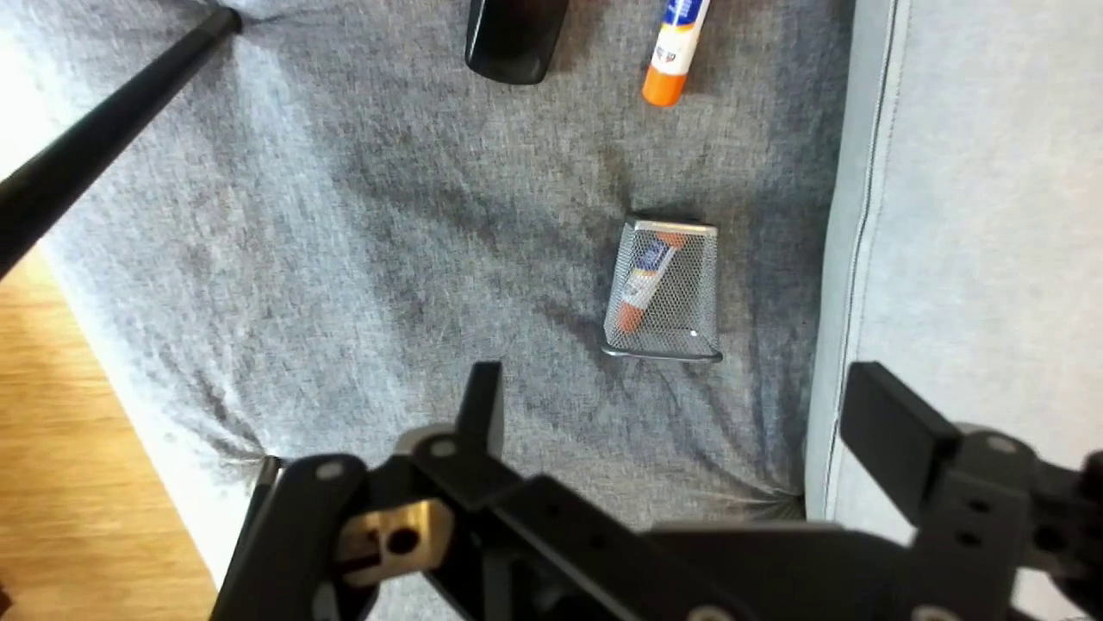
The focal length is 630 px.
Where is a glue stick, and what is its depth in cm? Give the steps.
Pixel: (641, 285)
Endpoints: (619, 326), (671, 232)
Span in pixels = sqrt((671 - 619)**2 + (326 - 232)**2) = 107 px
True span ~ 9.7 cm
Distance = focal length * true span / span in pixels = 630 * 9.7 / 107 = 57.1 cm
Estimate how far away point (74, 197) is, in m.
0.30
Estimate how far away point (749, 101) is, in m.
0.48
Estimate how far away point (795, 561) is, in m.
0.09
